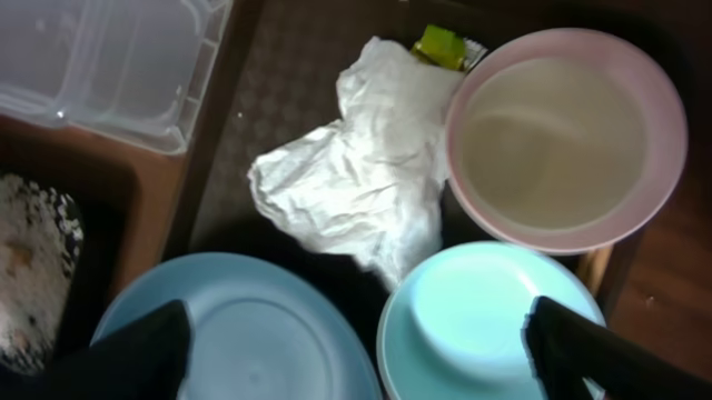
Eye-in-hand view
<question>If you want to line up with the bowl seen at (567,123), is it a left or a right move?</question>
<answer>Right.</answer>
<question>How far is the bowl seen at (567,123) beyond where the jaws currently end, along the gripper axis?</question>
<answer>Roughly 0.144 meters.</answer>
